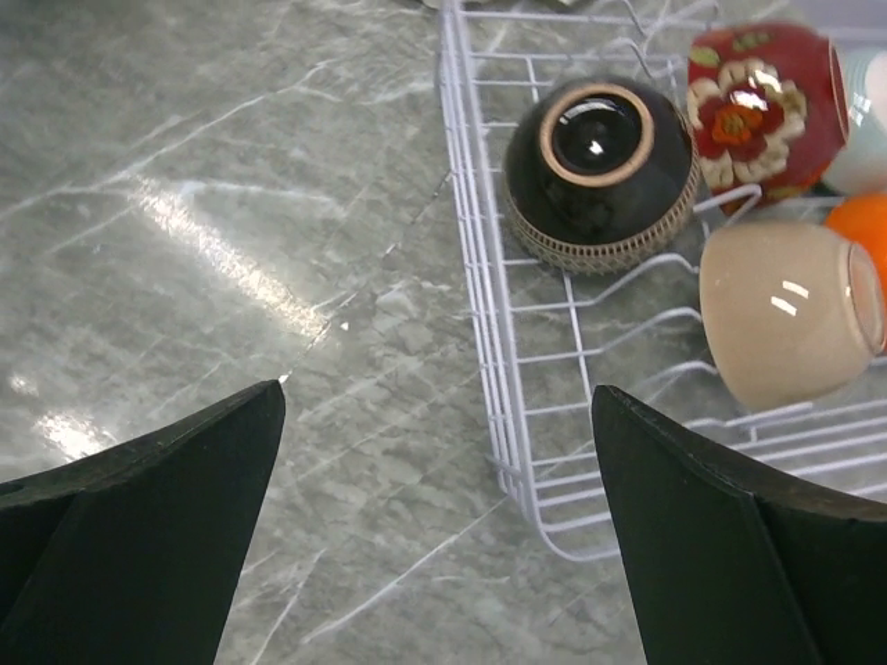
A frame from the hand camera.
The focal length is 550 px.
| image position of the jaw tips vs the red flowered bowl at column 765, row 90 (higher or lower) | Lower. |
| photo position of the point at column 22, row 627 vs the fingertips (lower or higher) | Lower. |
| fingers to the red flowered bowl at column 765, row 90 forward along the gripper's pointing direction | 19.7 centimetres. |
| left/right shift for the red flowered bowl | Right 16.7 centimetres. |
